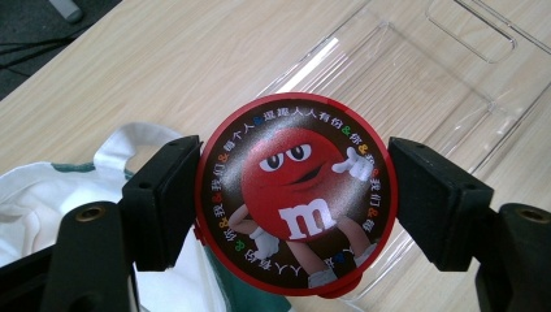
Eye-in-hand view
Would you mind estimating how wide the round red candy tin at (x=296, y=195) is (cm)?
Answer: 5.9 centimetres.
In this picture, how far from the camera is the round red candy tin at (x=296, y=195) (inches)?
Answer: 3.1 inches.
